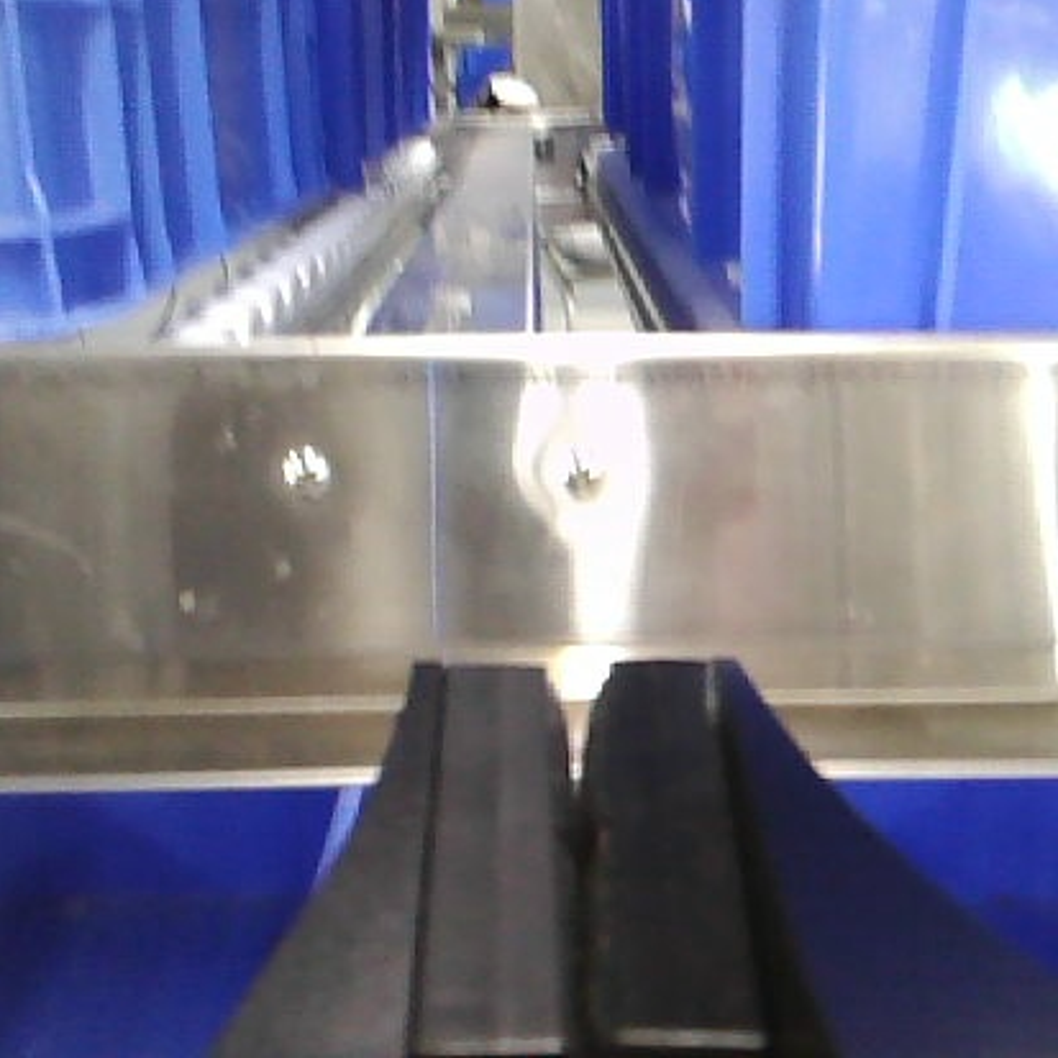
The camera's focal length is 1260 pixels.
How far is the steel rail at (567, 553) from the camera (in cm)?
24.9
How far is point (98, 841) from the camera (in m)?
0.916
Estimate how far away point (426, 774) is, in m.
0.094
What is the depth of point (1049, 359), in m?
0.256
